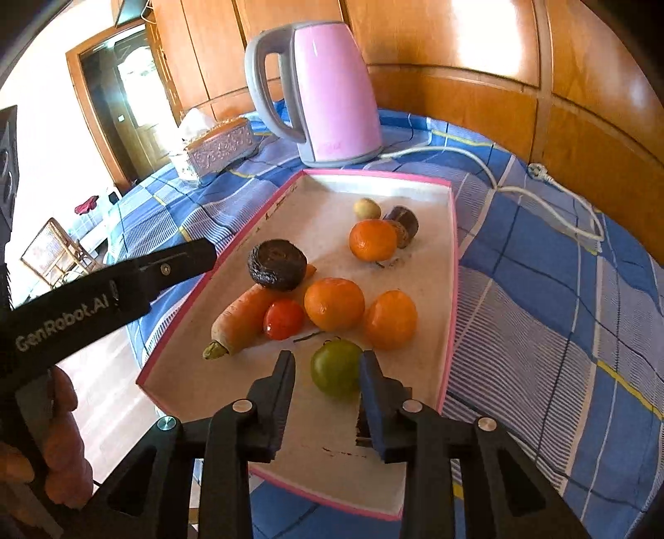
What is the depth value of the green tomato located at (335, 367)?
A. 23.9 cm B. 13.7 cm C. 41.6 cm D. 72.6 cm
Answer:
B. 13.7 cm
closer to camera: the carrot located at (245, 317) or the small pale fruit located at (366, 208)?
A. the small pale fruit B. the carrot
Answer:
B. the carrot
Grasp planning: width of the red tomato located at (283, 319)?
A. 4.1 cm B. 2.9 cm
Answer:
B. 2.9 cm
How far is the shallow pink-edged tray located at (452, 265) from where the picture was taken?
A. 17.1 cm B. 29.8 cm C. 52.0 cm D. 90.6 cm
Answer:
A. 17.1 cm
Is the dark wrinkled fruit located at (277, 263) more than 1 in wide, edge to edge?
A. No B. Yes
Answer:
B. Yes
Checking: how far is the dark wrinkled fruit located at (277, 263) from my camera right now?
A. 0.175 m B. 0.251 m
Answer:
A. 0.175 m
